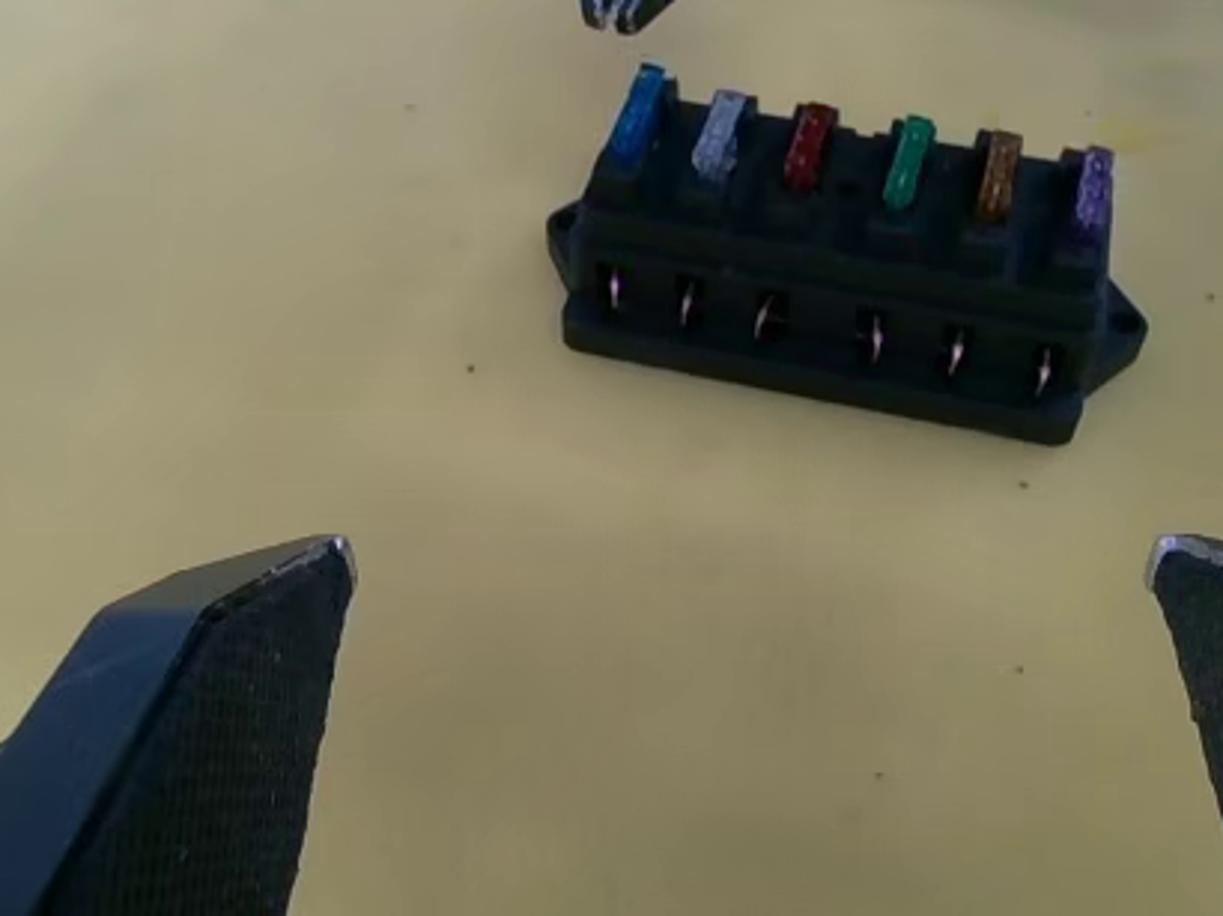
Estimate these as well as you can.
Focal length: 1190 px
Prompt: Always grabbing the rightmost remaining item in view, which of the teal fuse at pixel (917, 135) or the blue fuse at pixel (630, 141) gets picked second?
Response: the blue fuse

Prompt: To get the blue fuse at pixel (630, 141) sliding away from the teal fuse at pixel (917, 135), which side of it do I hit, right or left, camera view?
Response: right

